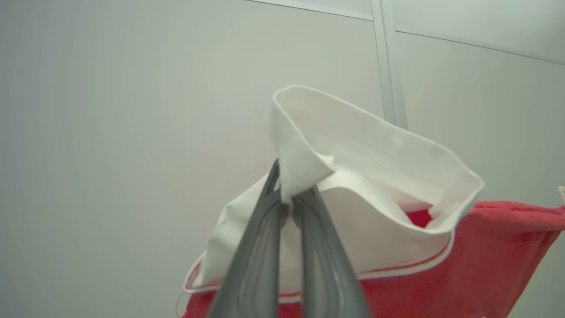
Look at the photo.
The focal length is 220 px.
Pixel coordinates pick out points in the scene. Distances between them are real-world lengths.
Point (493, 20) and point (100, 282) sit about 122.9 centimetres from each other.
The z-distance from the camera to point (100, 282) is 33.1 centimetres.
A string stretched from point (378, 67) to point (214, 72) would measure 38.9 centimetres.
